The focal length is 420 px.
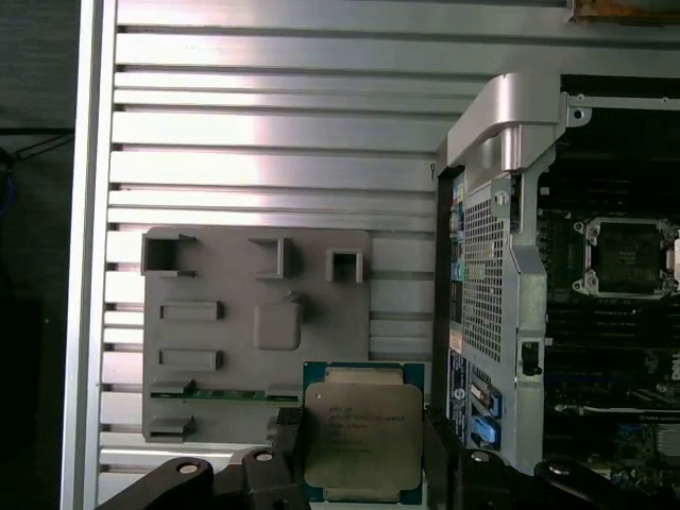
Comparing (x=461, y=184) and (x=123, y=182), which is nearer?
(x=461, y=184)

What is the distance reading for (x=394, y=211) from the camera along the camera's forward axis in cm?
41.7

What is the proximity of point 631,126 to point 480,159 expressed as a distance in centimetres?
10.0

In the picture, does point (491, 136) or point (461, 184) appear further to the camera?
point (461, 184)

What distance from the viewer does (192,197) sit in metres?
0.42

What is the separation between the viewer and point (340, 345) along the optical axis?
0.41 metres

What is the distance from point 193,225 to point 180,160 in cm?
6.6

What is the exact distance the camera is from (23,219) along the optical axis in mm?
1276

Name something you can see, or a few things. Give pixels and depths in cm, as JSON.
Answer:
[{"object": "grey fixture plate", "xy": [214, 320], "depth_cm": 40.8}, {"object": "cpu", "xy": [361, 440], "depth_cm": 15.1}]

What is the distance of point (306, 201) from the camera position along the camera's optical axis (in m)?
0.42

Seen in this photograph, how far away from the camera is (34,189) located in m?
1.28

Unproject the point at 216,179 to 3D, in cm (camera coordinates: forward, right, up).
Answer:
(41.8, -12.1, 8.0)

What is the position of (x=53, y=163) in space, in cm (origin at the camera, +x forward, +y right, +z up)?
(128.3, -87.4, 29.6)

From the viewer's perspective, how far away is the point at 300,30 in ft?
1.38

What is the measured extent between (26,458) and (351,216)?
141.1 cm

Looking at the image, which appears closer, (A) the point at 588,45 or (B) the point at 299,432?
(B) the point at 299,432

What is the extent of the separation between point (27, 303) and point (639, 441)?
148.5 centimetres

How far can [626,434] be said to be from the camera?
1.272 feet
